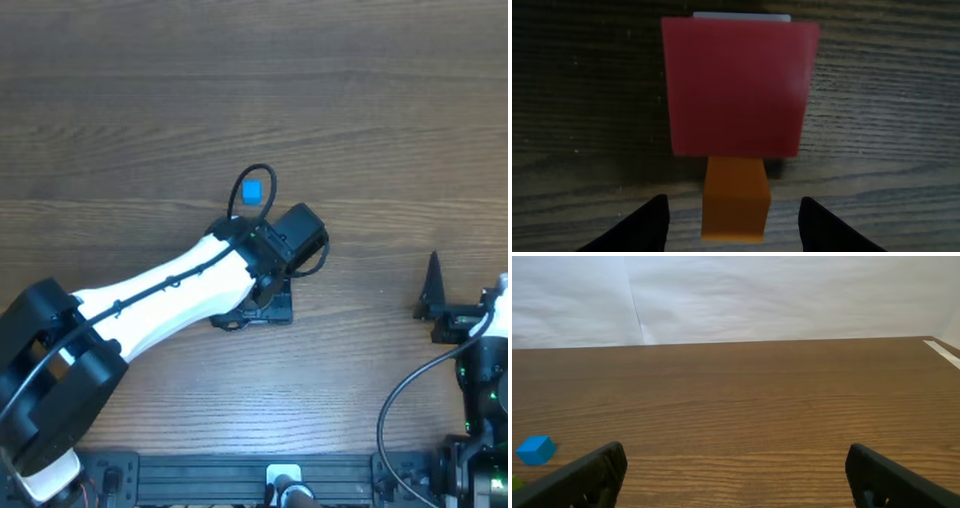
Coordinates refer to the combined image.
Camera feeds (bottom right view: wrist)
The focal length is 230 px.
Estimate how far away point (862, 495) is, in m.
0.09
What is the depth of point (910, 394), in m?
0.42
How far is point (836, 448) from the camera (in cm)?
31.6
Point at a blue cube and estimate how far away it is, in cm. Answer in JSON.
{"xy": [537, 450], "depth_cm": 29.9}
